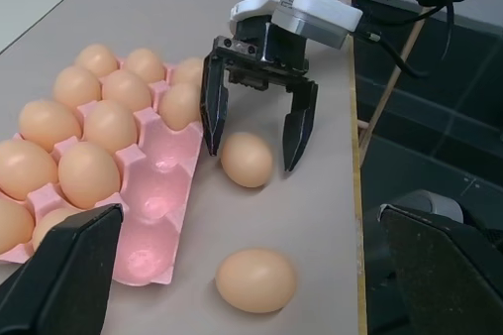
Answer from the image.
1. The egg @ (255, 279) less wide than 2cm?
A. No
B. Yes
A
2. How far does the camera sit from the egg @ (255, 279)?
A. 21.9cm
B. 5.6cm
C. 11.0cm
A
